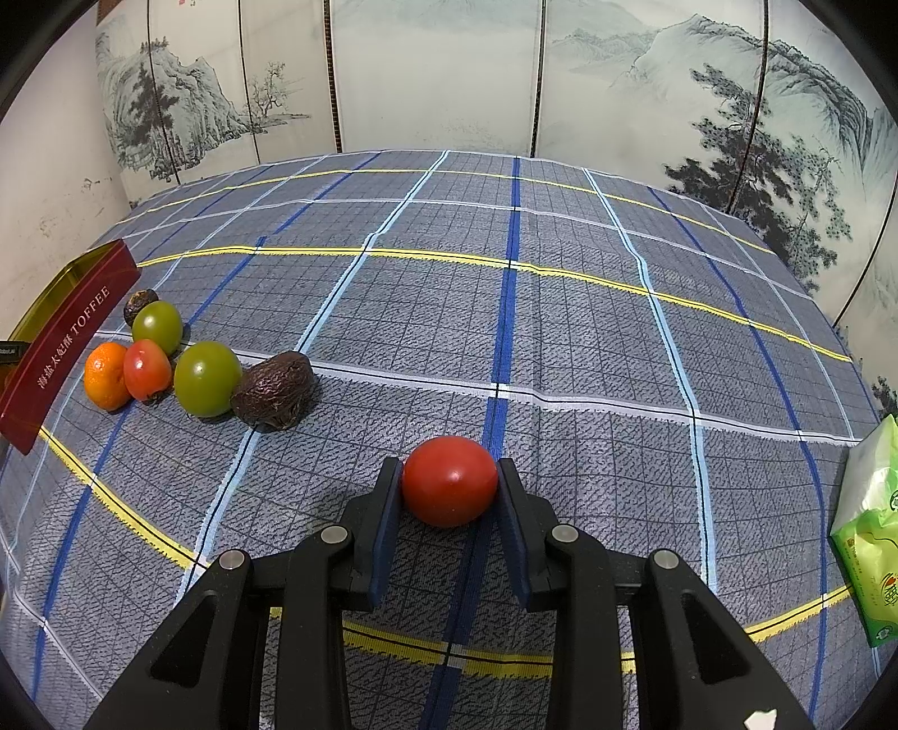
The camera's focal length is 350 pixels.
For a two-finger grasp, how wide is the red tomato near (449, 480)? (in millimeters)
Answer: around 31mm
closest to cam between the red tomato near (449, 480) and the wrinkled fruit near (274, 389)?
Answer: the red tomato
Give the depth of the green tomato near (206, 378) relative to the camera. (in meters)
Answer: around 0.126m
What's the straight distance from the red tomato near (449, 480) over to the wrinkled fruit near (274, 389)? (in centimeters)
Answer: around 7.8cm
